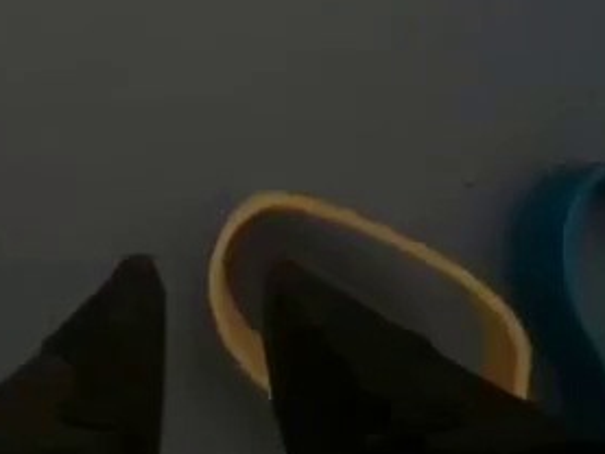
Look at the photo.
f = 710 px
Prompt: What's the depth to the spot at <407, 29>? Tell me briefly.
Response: The depth is 152 millimeters.

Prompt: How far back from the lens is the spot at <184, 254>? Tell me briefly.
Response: The spot at <184, 254> sits about 135 millimeters away.

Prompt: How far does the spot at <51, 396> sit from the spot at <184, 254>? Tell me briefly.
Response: roughly 74 millimeters

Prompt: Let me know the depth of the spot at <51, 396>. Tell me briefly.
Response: 62 millimeters.

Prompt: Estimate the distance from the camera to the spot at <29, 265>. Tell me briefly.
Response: I'd say 125 millimeters.

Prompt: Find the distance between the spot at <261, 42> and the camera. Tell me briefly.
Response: The camera is 142 millimeters from the spot at <261, 42>.

